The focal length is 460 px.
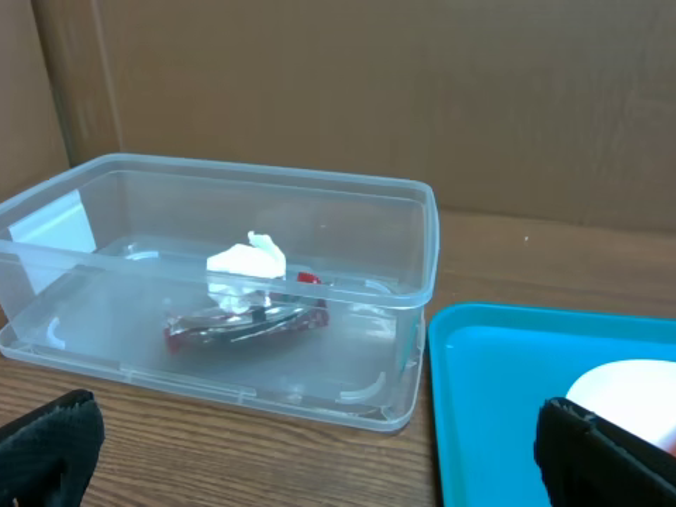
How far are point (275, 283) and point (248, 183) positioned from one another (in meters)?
0.192

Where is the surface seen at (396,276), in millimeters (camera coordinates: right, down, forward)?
(55, 22, 442)

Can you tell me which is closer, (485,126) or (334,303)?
(334,303)

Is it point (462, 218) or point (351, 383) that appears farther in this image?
point (462, 218)

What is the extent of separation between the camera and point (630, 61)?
50.3 centimetres

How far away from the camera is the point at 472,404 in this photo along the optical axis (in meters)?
0.319

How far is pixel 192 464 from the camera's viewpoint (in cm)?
27.2

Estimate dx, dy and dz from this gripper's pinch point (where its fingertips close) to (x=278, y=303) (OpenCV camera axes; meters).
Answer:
(-0.031, -0.004, 0.177)

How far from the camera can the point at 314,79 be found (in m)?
0.576

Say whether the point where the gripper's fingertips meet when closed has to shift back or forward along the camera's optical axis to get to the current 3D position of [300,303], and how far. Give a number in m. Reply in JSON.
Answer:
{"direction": "forward", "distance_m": 0.174}

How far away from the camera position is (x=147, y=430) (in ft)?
0.955

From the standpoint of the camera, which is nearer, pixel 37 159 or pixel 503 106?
pixel 503 106

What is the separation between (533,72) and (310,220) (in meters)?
0.316

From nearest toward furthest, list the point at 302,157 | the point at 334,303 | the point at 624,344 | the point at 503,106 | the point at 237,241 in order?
the point at 334,303 < the point at 624,344 < the point at 237,241 < the point at 503,106 < the point at 302,157

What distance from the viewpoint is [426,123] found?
57.5 centimetres

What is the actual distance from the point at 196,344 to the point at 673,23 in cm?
56.2

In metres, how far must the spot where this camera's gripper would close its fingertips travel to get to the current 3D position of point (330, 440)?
0.214

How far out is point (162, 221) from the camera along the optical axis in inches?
18.60

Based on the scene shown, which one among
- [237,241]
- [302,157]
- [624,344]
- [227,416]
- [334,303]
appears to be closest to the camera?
[334,303]

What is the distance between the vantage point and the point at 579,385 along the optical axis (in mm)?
325

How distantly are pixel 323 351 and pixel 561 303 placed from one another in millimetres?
253

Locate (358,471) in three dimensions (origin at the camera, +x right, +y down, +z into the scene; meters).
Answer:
(0.012, 0.130, 0.272)

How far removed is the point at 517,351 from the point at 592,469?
310 mm

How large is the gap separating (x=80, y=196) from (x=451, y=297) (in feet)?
1.142

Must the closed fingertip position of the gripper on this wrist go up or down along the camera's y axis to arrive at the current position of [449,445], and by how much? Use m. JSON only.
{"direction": "down", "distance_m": 0.086}

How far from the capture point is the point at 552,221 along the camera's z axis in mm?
584

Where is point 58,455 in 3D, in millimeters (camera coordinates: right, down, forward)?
(-50, 36, 79)
